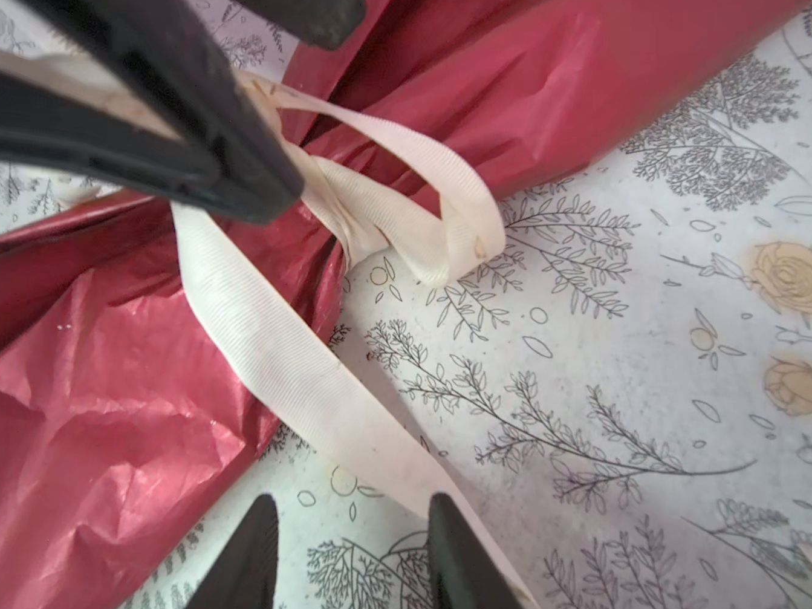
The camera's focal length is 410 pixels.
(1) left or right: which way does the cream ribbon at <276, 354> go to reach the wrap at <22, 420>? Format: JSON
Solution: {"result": "left"}
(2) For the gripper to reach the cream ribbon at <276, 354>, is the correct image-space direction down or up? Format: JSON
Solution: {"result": "up"}
